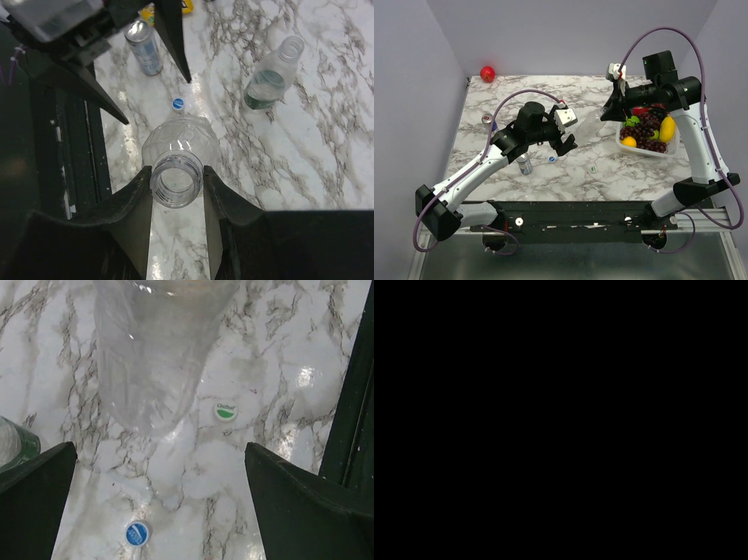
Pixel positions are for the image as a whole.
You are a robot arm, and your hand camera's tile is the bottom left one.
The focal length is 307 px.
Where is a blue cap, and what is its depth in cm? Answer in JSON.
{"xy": [137, 533], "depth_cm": 35.8}
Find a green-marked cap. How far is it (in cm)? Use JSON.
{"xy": [225, 410], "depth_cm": 40.6}
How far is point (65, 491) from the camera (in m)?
0.14
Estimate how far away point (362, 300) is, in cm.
44.5
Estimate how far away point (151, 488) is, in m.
0.39
